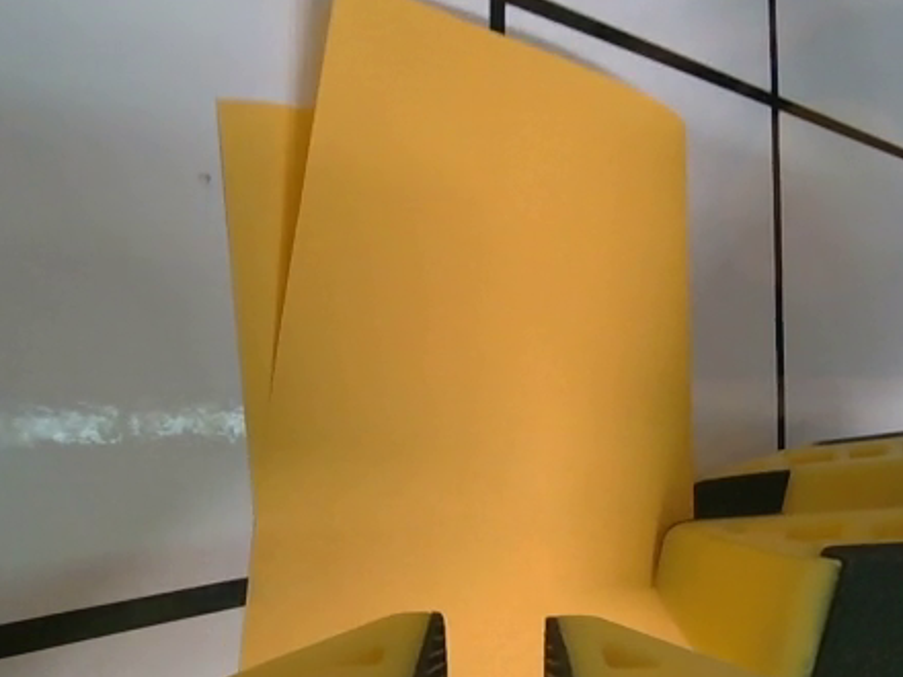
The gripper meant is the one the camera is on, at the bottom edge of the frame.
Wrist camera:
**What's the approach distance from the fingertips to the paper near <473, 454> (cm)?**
approx. 5.1 cm

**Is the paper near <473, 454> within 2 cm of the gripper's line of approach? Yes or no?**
yes

